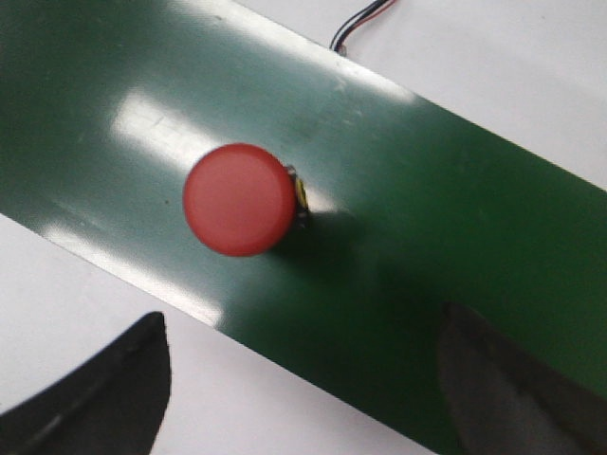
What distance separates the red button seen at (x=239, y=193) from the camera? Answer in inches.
That's 5.1 in.
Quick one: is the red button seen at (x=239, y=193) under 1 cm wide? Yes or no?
No.
